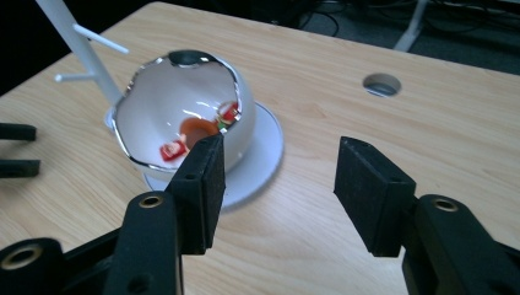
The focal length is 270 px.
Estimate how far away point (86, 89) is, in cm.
43.5
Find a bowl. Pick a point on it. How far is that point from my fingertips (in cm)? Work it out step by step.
Where the fingertips would meet: at (280, 162), depth ≈ 11.2 cm
Bowl: at (187, 101), depth ≈ 30.8 cm
Forward = object depth - fingertip depth = 30.8 - 11.2 = 19.6 cm
Right of the fingertips ≈ -9.2 cm
Down from the fingertips ≈ -5.9 cm
Total distance = sqrt(forward^2 + right^2 + down^2) = sqrt(19.6^2 + (-9.2)^2 + (-5.9)^2) = 22.4 cm
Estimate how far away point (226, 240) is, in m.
0.257
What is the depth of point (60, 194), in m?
0.312
